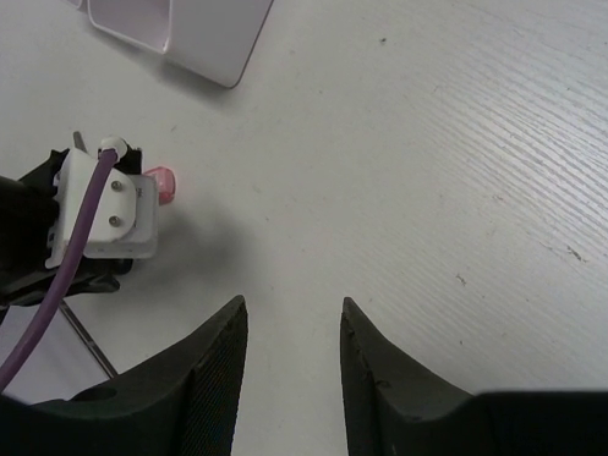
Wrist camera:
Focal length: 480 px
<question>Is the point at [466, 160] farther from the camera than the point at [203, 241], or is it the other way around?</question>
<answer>The point at [203, 241] is further away.</answer>
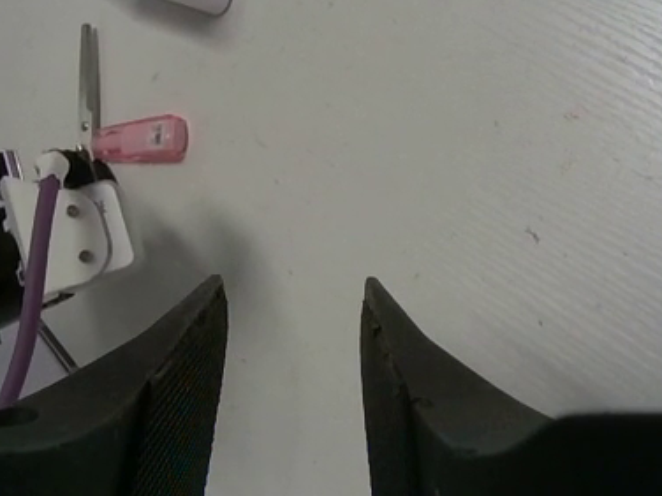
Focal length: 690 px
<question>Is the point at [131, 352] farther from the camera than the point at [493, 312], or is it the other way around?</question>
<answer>The point at [493, 312] is further away.</answer>
